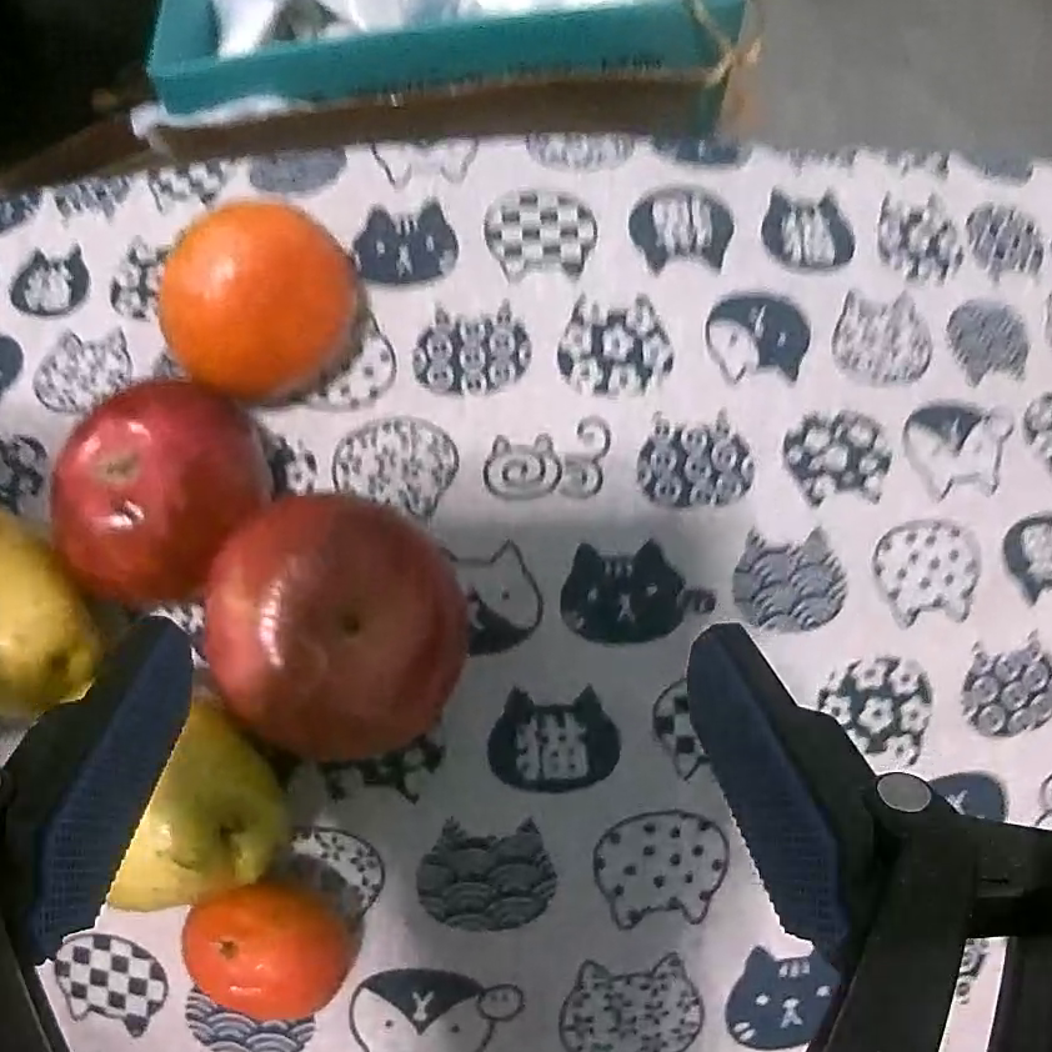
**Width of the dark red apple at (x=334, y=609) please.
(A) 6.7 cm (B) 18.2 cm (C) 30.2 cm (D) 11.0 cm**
(A)

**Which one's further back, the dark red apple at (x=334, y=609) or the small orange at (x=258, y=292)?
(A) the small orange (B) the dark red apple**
(A)

